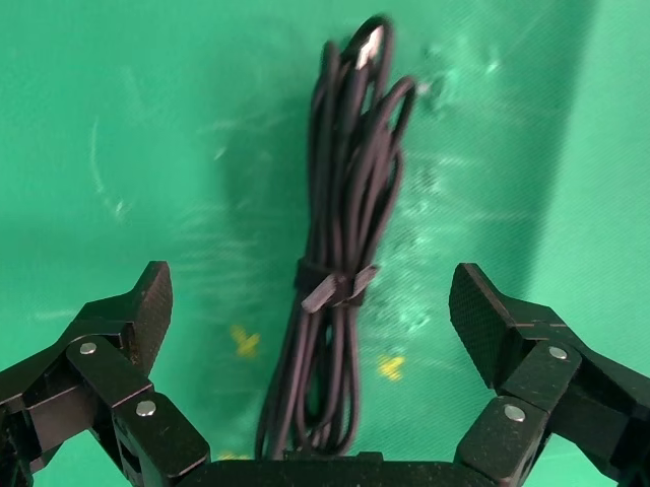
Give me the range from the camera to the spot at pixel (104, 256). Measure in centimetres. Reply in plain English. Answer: The spot at pixel (104, 256) lies at roughly 16.5 cm from the camera.
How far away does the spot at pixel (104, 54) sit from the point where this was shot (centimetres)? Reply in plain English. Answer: The depth of the spot at pixel (104, 54) is 15.0 cm.
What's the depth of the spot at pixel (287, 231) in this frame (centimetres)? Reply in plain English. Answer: The estimated depth of the spot at pixel (287, 231) from the camera is 16.9 cm.
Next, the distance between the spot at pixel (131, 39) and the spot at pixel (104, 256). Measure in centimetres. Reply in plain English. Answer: The estimated distance from the spot at pixel (104, 256) to the spot at pixel (131, 39) is 8.2 cm.
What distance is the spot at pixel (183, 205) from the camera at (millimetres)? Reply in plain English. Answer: The spot at pixel (183, 205) has a depth from the camera of 164 mm.
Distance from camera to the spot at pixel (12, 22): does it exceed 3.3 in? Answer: Yes.
